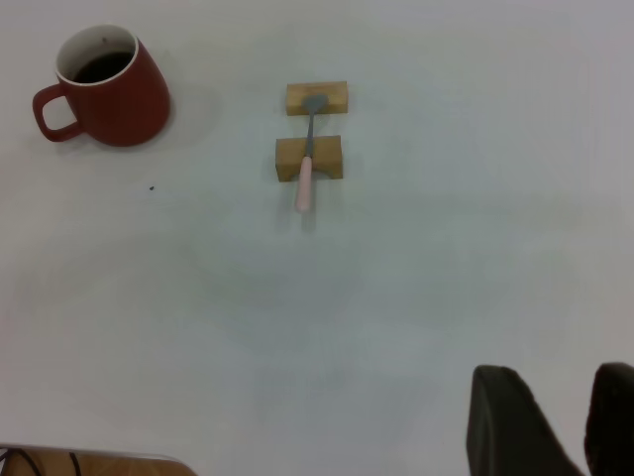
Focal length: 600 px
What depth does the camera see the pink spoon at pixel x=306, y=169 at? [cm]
54.8 cm, roughly.
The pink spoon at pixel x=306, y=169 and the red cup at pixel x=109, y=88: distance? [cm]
~18.9 cm
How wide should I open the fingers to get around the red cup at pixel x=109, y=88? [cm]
roughly 10.5 cm
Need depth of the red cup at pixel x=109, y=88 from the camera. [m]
Depth: 0.540 m.
